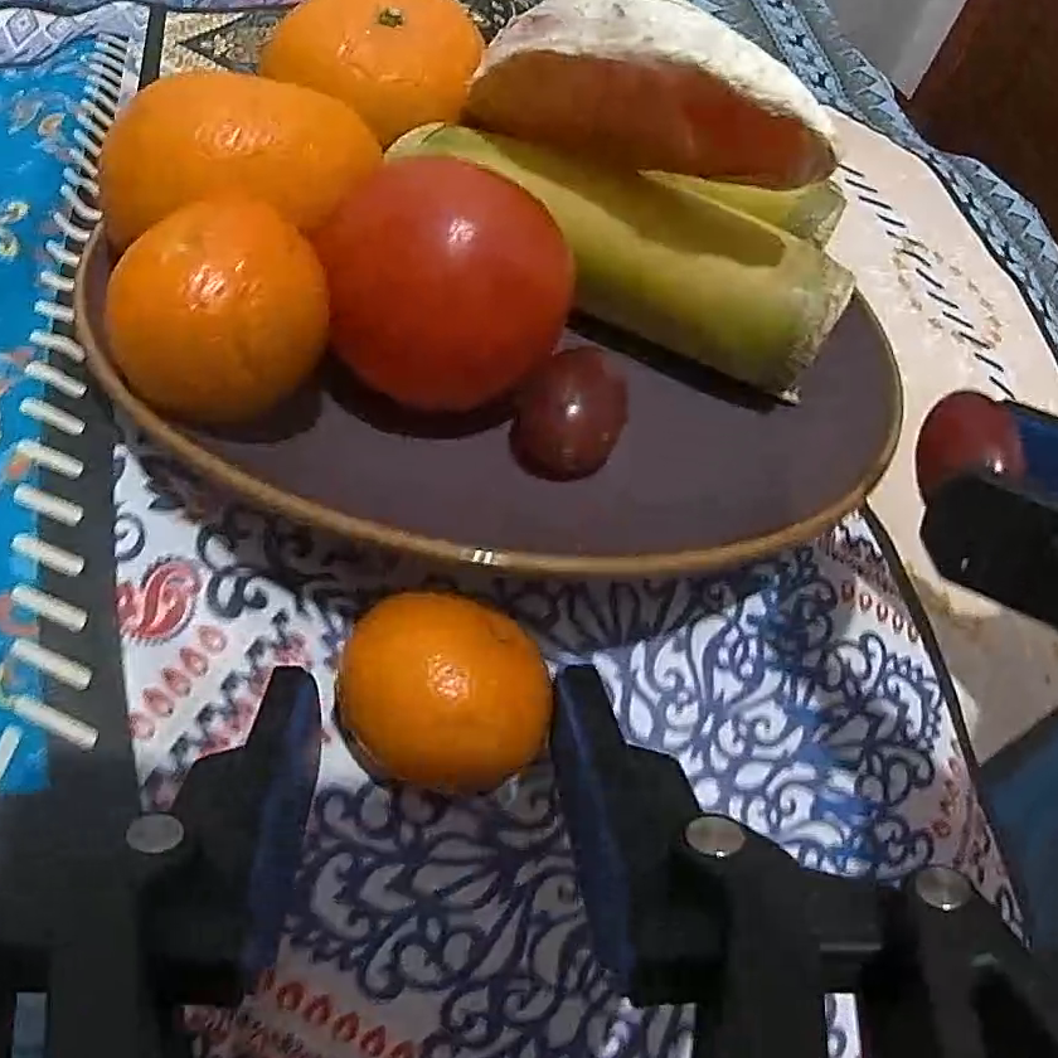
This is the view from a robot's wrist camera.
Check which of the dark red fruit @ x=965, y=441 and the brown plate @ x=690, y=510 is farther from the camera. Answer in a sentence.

Depth comparison of the dark red fruit @ x=965, y=441 and the brown plate @ x=690, y=510: the farther is the brown plate.

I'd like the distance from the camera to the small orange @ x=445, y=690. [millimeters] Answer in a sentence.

In this image, the depth of the small orange @ x=445, y=690 is roughly 105 millimeters.

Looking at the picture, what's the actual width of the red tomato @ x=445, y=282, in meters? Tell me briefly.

Edge to edge, the red tomato @ x=445, y=282 spans 0.044 meters.

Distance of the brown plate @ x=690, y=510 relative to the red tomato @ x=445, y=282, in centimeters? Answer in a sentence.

The Euclidean distance from the red tomato @ x=445, y=282 to the brown plate @ x=690, y=510 measures 6.0 centimeters.

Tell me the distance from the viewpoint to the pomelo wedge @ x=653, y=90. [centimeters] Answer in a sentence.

The camera is separated from the pomelo wedge @ x=653, y=90 by 13.0 centimeters.

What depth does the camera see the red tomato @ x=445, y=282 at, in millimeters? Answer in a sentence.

From where the picture was taken, the red tomato @ x=445, y=282 is about 124 millimeters away.

